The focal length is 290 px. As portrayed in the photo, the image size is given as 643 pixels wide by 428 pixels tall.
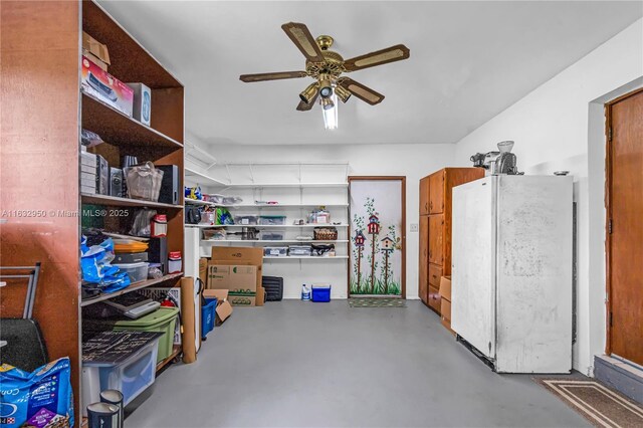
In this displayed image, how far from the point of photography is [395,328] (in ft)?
11.9

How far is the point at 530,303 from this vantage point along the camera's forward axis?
254 centimetres

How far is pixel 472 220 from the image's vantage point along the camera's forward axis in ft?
9.50

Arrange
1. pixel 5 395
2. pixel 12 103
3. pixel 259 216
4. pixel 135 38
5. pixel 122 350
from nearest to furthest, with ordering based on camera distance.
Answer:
pixel 5 395
pixel 12 103
pixel 122 350
pixel 135 38
pixel 259 216

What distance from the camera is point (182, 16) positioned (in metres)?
1.94

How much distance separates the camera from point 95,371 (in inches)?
64.8

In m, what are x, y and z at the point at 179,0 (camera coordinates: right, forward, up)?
(-0.87, 1.79, 1.30)

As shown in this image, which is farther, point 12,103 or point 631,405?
point 631,405

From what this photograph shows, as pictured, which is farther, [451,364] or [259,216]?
[259,216]

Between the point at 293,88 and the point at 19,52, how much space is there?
2.02 meters

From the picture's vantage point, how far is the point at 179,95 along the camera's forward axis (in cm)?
264

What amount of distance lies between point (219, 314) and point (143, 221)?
1.78 metres

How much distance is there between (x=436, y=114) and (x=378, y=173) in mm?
1624

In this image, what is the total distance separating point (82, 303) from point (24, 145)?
0.86m

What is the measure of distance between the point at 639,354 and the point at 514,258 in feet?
3.30

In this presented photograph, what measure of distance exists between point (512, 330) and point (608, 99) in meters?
2.06

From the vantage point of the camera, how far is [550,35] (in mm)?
2145

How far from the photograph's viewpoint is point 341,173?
524 centimetres

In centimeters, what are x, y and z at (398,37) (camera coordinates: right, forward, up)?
(57, 216, 130)

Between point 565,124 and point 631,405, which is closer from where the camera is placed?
point 631,405

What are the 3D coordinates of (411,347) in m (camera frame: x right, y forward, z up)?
(0.94, 3.06, -1.39)

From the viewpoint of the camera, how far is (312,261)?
5.17 m

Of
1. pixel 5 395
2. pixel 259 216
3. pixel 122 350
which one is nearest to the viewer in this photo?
pixel 5 395
